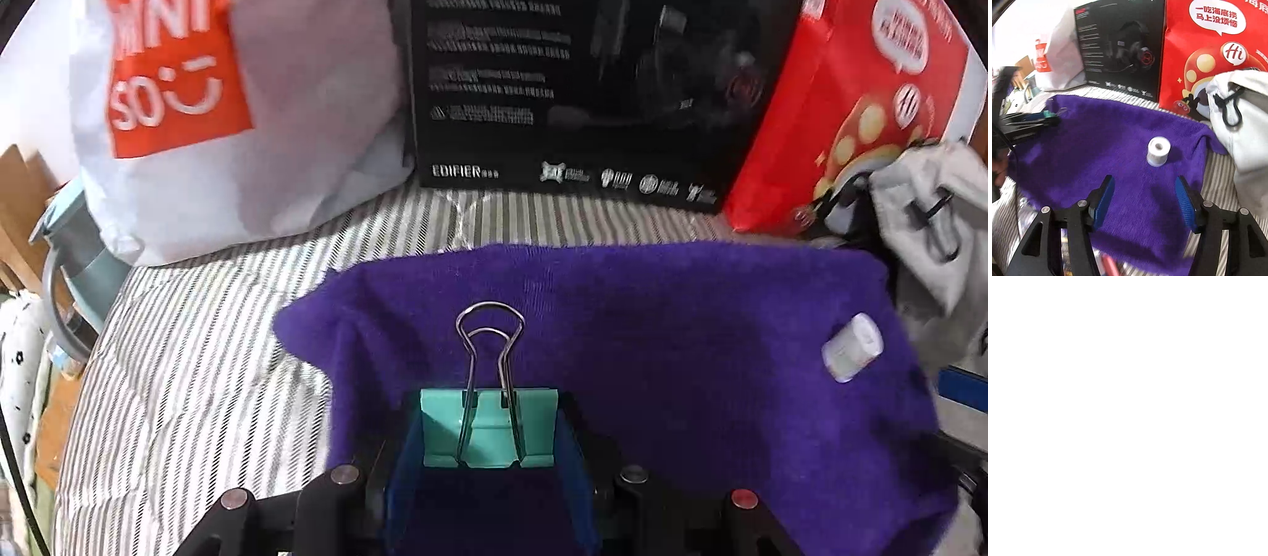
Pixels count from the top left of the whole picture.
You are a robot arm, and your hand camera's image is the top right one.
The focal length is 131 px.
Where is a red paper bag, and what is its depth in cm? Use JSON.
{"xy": [1227, 53], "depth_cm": 11.4}
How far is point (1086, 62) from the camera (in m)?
0.257
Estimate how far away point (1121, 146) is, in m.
0.206
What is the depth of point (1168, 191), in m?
0.166
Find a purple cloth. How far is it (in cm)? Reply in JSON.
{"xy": [1100, 148], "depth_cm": 20.3}
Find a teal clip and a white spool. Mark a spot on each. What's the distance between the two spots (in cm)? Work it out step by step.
Teal clip: at (1048, 114), depth ≈ 20.3 cm
White spool: at (1158, 153), depth ≈ 16.5 cm
Offset in the image plane ≈ 22.2 cm
Depth offset = 20.3 - 16.5 = 3.8 cm
Total distance = sqrt(offset in the image plane^2 + depth offset^2) = sqrt(22.2^2 + 3.8^2) = 22.5 cm
